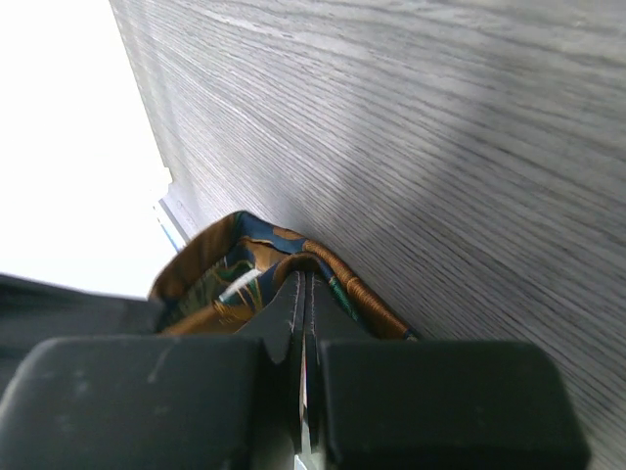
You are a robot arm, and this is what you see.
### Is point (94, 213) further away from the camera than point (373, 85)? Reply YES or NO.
YES

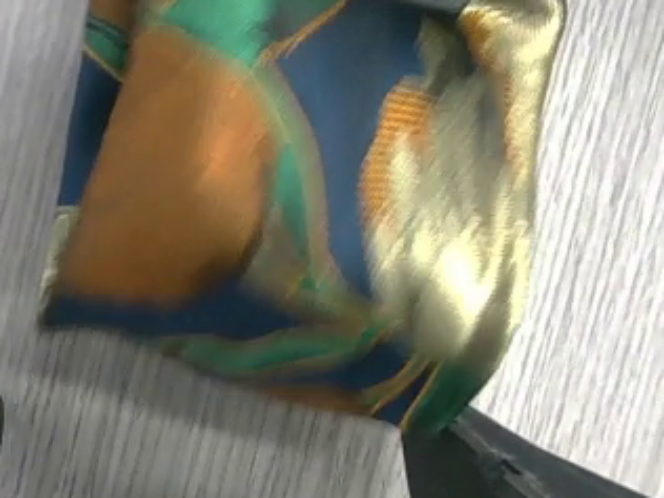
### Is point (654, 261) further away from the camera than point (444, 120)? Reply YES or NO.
YES

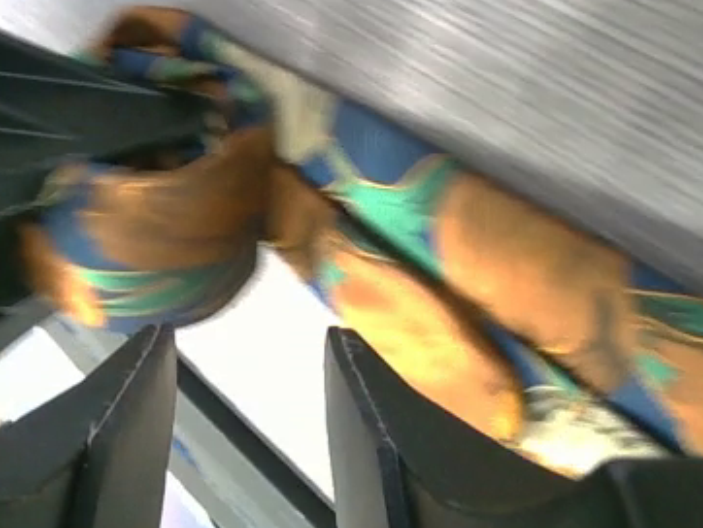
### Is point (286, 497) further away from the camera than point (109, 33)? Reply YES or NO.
YES

